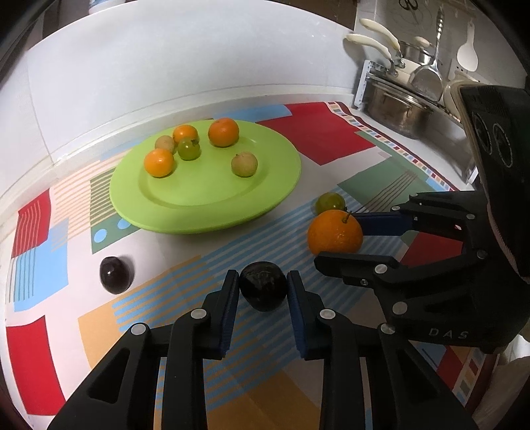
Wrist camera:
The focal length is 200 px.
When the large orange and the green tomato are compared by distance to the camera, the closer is the large orange.
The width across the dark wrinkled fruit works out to 3 cm.
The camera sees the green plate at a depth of 17 cm.
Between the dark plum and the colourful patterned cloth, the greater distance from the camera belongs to the colourful patterned cloth.
